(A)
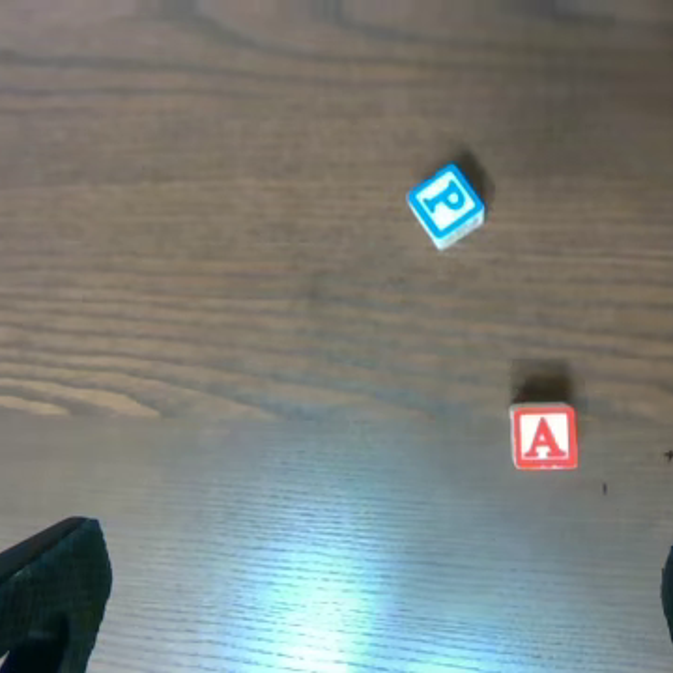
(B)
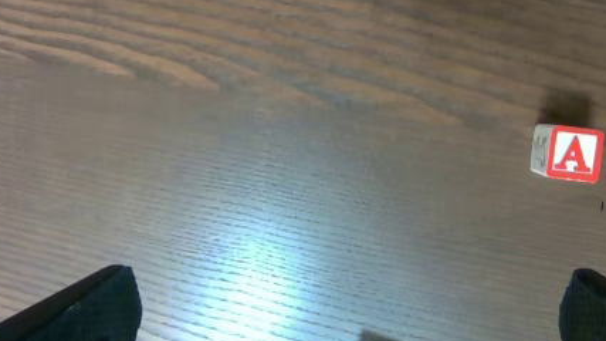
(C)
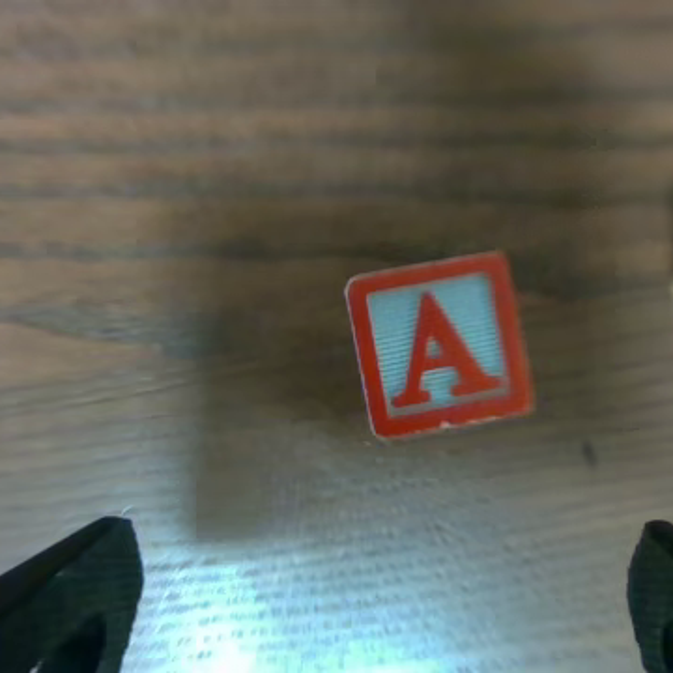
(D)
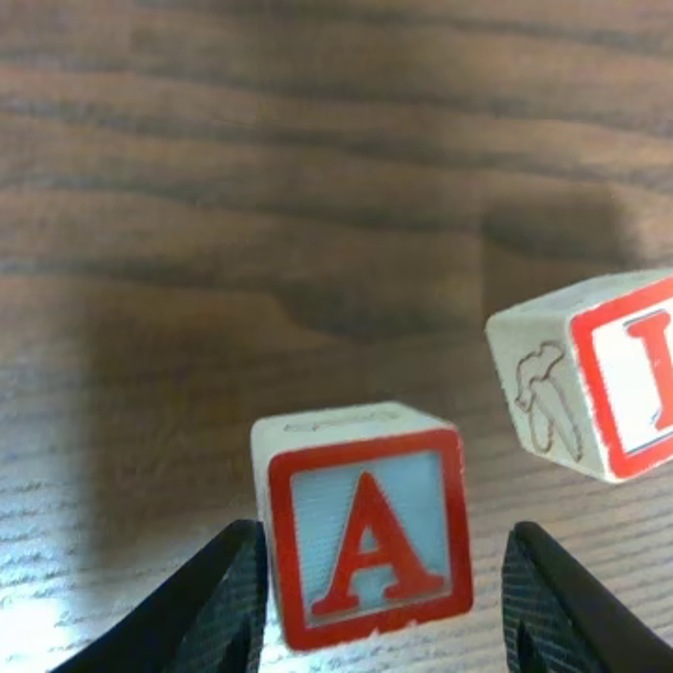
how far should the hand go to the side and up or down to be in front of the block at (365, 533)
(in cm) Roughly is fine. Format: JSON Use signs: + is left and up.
{"left_cm": 0, "up_cm": 1}
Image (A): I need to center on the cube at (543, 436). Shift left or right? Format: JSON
{"value": "right"}
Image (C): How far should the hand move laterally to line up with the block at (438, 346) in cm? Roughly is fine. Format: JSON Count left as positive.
{"left_cm": -1}
